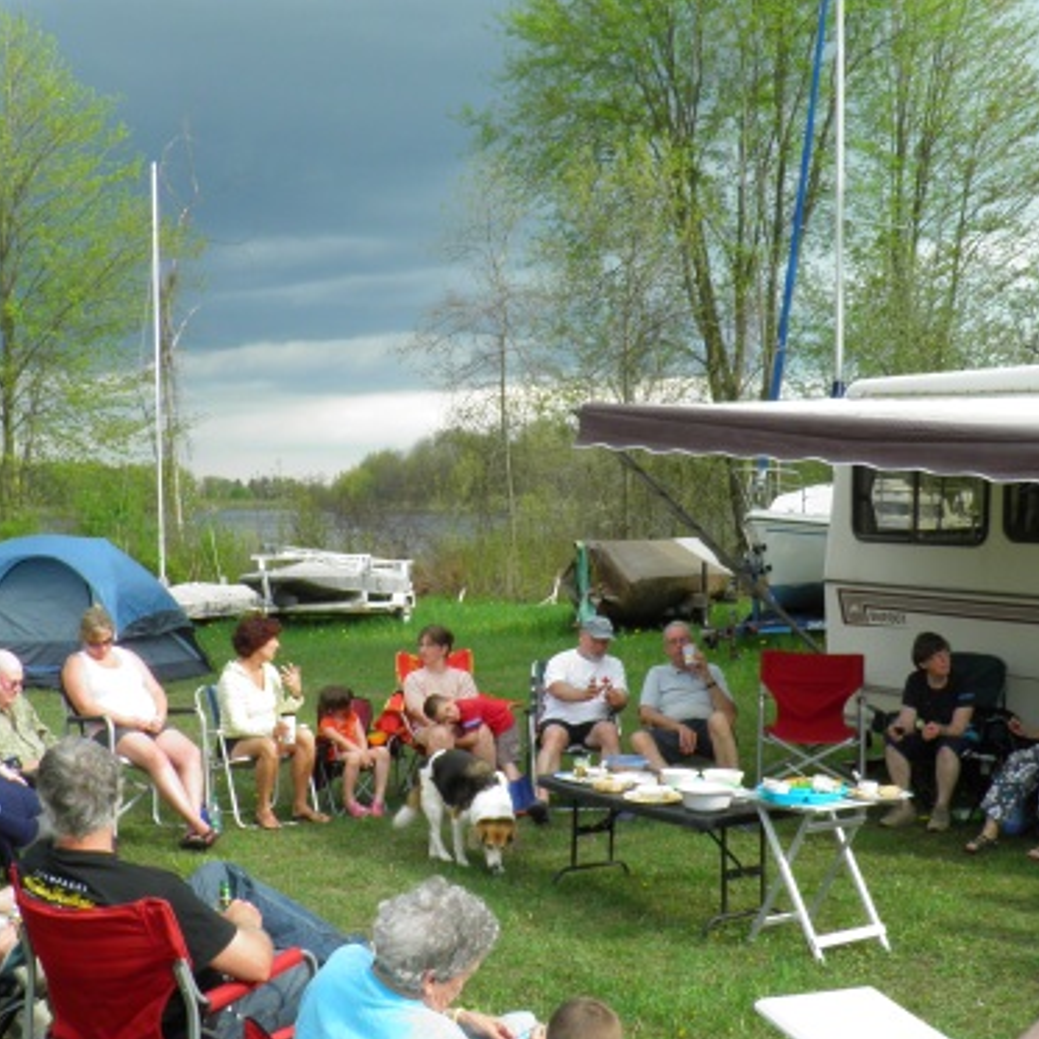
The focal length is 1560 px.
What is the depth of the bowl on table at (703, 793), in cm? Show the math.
Endpoints: (678, 790), (732, 801)
Physical size ≈ 19.6 cm
Size in the image = sqrt((732 - 678)^2 + (801 - 790)^2) = 55 px
Distance = focal length * physical size / size in the image = 1560 * 19.6 / 55 = 555.9 cm
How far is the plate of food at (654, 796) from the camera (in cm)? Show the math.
Endpoints: (621, 796), (680, 794)
Physical size ≈ 21.8 cm
Size in the image = sqrt((680 - 621)^2 + (796 - 794)^2) = 59 px
Distance = focal length * physical size / size in the image = 1560 * 21.8 / 59 = 576.4 cm
